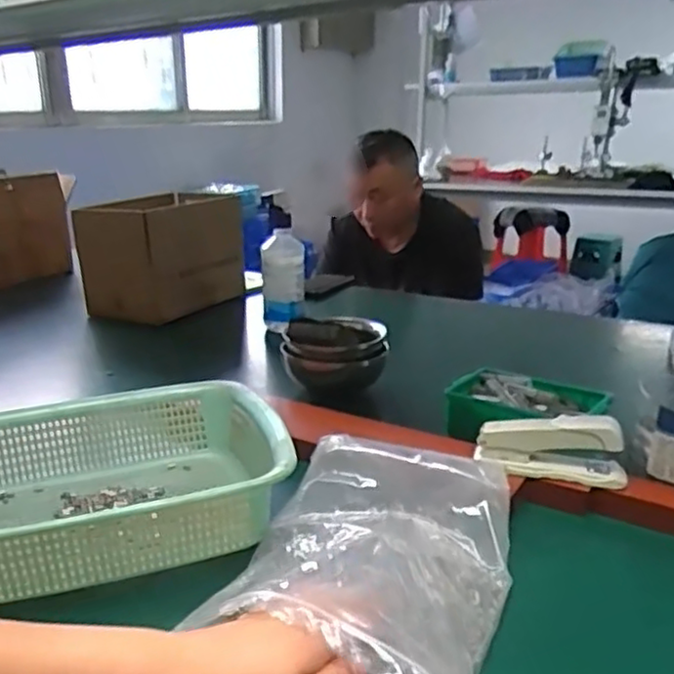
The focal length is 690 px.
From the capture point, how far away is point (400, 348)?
56.98 inches

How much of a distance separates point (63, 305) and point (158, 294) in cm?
28.4

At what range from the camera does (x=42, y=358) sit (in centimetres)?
114.9

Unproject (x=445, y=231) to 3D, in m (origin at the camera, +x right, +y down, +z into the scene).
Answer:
(0.289, -0.279, 1.905)

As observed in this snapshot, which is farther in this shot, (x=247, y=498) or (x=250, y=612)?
(x=247, y=498)

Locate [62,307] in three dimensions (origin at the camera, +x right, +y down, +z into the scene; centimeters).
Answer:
(-55.5, -5.8, 135.0)

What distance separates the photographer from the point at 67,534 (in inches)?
17.64

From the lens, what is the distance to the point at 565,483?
61.1 centimetres

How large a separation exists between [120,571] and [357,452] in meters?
0.207

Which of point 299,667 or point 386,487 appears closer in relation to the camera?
point 299,667

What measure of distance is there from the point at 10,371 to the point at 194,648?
0.946 metres

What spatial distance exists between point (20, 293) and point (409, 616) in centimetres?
132.9

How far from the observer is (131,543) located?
47.1 centimetres

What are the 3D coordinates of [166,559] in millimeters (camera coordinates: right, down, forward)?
(-127, 166, 490)

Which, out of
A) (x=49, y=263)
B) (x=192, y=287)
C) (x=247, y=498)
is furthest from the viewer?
(x=49, y=263)

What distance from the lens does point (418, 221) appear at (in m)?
1.869

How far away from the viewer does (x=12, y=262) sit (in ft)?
5.037

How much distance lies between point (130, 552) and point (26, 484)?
0.201m

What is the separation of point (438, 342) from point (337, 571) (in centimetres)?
100.8

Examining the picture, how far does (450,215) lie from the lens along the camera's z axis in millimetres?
1869

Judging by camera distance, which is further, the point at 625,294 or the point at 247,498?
the point at 625,294

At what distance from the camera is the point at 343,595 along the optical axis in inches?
15.79

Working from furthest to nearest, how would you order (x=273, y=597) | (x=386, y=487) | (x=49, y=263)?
(x=49, y=263)
(x=386, y=487)
(x=273, y=597)
